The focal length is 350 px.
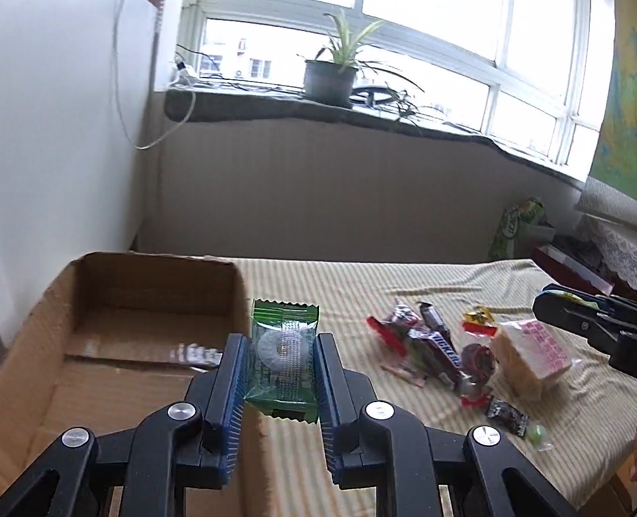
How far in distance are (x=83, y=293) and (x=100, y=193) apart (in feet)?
0.76

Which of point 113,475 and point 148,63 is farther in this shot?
point 148,63

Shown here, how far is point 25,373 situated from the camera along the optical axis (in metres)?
0.17

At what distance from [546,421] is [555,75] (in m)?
2.35

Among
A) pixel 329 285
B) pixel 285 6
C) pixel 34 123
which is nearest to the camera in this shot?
pixel 34 123

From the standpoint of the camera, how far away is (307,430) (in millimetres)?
249

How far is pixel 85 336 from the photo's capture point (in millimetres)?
265

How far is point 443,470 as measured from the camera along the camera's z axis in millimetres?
67

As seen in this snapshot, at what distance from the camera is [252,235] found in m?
0.89

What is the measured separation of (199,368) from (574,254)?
1.32 metres

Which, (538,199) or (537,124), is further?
(537,124)

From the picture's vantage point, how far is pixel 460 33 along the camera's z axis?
149.5 cm

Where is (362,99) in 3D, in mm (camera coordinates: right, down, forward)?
(186, -631, 1304)

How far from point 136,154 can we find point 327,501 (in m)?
0.70

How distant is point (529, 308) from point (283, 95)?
0.71 meters

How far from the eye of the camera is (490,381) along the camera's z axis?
1.100ft

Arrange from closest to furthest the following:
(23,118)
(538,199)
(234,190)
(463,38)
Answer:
(23,118), (234,190), (538,199), (463,38)

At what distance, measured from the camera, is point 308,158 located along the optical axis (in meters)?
0.83

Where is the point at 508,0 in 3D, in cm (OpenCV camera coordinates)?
(113.1, -143.2, 139.1)

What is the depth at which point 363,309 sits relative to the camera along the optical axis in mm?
415

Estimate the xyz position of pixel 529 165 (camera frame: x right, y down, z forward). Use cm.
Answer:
(72.3, -30.8, 101.9)

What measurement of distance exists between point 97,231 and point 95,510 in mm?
502

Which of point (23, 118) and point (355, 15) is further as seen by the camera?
point (355, 15)
